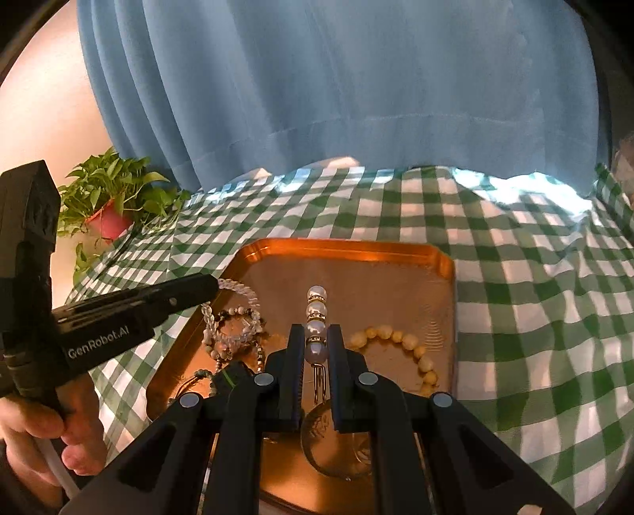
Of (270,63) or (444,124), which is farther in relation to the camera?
(270,63)

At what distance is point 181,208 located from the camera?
0.562 m

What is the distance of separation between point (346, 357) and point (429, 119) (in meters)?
0.356

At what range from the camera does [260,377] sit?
0.263 ft

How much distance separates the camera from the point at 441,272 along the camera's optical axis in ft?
0.707

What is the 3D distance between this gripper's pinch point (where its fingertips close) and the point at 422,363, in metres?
0.083

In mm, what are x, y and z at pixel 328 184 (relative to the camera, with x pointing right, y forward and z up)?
(24, 436, 159)

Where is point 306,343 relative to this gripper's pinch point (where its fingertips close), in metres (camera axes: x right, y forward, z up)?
(-0.005, -0.013, 0.000)

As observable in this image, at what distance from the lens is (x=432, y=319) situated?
18.4 cm

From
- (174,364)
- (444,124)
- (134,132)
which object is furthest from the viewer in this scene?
(134,132)

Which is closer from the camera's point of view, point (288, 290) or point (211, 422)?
point (211, 422)

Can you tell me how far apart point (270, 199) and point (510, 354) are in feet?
1.436

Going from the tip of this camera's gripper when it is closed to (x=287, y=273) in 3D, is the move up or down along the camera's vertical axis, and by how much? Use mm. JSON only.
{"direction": "up", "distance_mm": 31}

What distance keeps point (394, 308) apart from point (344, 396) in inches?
5.67

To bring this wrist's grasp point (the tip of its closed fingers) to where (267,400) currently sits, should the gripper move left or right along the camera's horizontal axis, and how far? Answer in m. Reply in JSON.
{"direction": "left", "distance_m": 0.017}

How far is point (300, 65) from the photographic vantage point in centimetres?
32.9

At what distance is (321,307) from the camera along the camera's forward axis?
0.138m

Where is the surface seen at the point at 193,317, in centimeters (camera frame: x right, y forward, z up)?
(-13.1, 23.5, -5.2)

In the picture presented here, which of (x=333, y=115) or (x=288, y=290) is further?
(x=333, y=115)

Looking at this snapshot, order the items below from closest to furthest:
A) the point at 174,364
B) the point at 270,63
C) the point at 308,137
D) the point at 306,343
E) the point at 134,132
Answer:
the point at 306,343, the point at 174,364, the point at 270,63, the point at 308,137, the point at 134,132

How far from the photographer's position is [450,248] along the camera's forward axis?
237 mm

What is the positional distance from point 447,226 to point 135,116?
0.795 m

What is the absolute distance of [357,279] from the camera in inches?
9.52

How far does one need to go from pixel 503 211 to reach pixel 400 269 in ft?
0.605

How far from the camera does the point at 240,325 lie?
9.15 inches

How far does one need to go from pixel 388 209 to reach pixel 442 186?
98 millimetres

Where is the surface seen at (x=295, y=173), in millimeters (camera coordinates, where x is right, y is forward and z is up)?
(-43, 481, 200)
